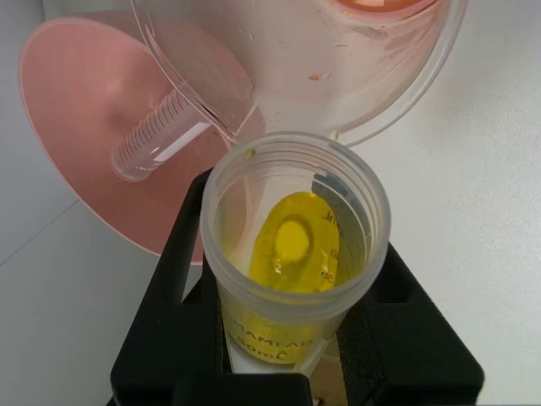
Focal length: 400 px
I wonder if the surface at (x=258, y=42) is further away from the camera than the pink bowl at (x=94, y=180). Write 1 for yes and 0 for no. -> 0
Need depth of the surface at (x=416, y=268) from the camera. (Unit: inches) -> approx. 10.7 inches
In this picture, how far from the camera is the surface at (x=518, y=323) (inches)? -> approx. 10.3 inches
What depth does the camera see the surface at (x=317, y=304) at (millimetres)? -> approx. 78 millimetres
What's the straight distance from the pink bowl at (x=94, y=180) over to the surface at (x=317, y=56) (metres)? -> approx. 0.165 metres
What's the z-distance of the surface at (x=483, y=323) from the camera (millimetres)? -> approx. 275 millimetres
